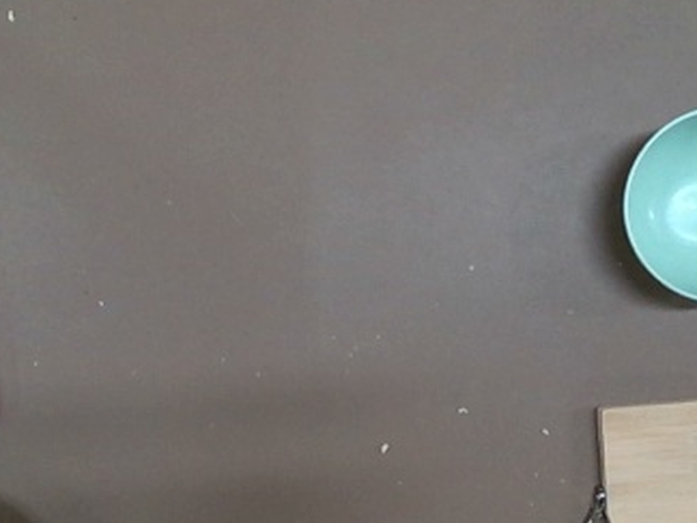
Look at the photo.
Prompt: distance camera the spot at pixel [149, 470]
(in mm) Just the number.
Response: 649

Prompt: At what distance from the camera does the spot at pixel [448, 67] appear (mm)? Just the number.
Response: 635

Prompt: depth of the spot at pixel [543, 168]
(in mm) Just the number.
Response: 628

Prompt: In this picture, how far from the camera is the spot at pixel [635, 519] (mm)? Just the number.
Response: 603

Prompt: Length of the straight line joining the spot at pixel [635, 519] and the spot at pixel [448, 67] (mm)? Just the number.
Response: 365

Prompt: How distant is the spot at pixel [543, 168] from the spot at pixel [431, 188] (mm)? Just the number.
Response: 85

